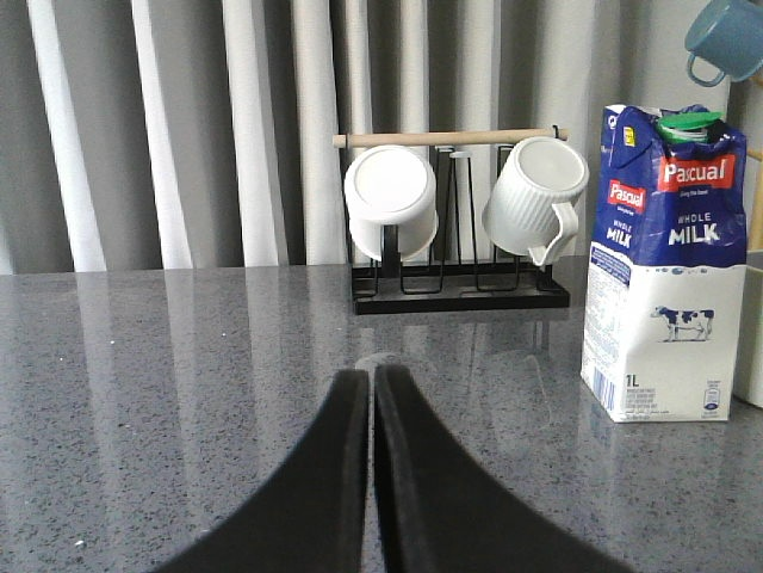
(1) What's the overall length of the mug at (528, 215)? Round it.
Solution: In real life, the mug at (528, 215) is about 12 centimeters long.
